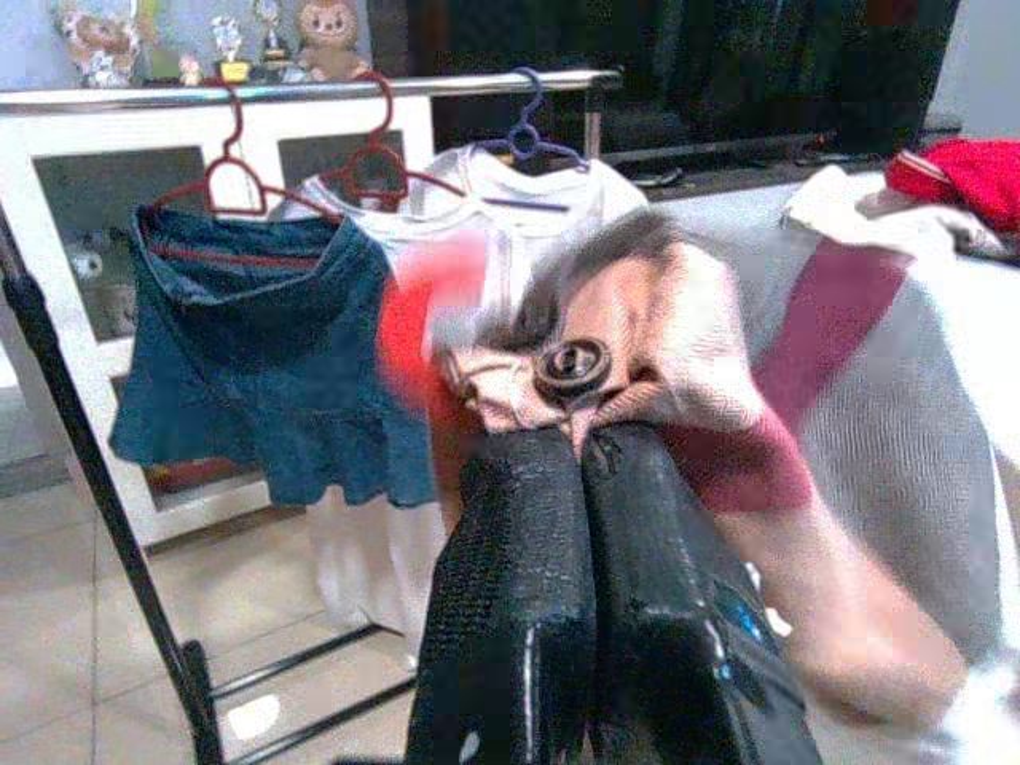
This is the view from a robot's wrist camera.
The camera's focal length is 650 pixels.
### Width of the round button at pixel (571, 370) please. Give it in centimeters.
about 1.1 cm

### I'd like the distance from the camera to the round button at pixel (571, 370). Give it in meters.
about 0.091 m

